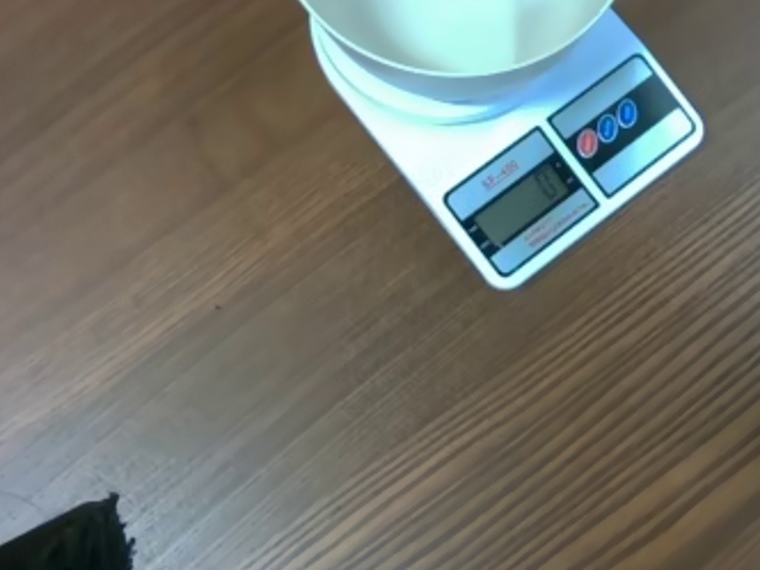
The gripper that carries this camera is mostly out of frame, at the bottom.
the grey display at (x=523, y=204) offset from the jaw tips along pointing direction (cm): 30.7
the grey display at (x=523, y=204) L-R distance from jaws (cm; use signs: + is left): -1.8
